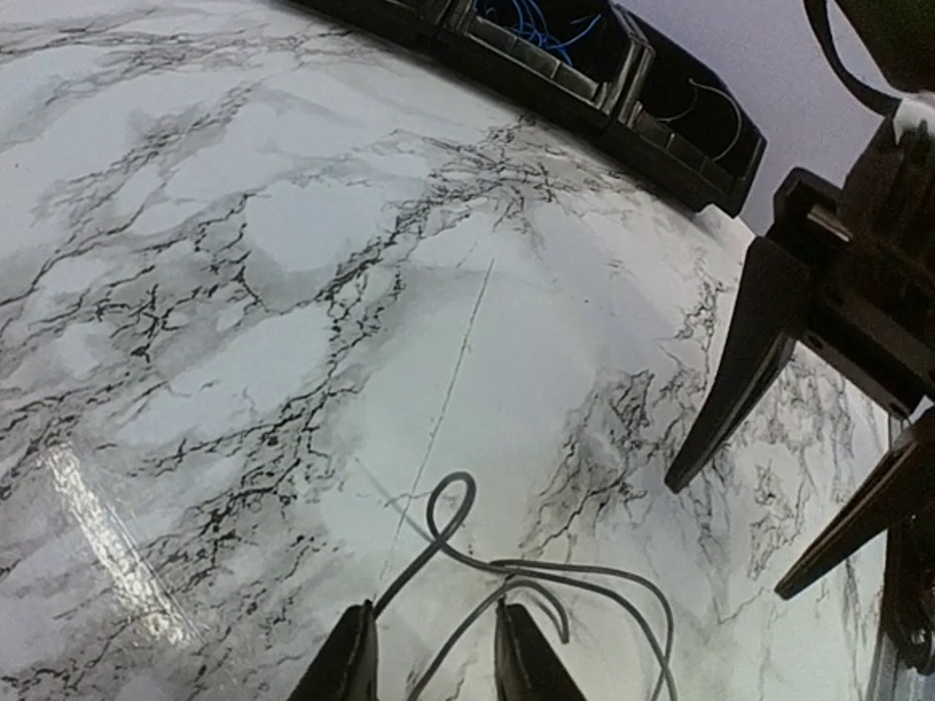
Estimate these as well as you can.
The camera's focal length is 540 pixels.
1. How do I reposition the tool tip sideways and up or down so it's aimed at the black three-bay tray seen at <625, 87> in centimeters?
Right 12.3 cm / up 11.1 cm.
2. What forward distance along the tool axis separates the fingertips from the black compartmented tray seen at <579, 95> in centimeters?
Roughly 28.1 cm.
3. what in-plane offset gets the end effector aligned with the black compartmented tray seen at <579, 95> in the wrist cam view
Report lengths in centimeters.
Right 9.1 cm / up 10.2 cm.
